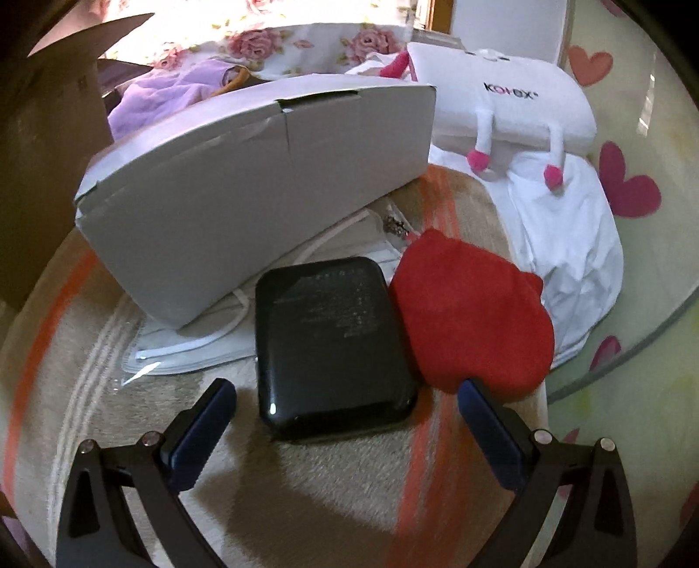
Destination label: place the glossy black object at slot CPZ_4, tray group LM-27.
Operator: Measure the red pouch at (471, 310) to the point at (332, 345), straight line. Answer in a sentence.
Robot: My estimate is 73 millimetres.
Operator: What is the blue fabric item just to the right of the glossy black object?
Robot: It's red, not blue.
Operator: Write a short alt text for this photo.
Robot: Gripper facing a glossy black object on striped fabric
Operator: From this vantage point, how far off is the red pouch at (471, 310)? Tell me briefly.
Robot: Roughly 127 millimetres from the viewpoint.
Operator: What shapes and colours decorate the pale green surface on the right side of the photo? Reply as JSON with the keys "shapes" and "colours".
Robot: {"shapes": ["hearts"], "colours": ["pink", "red"]}
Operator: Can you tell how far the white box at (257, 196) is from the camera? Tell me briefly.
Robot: Depth: 116 millimetres.
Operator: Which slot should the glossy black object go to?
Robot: The glossy black object should go to slot CPZ_4.
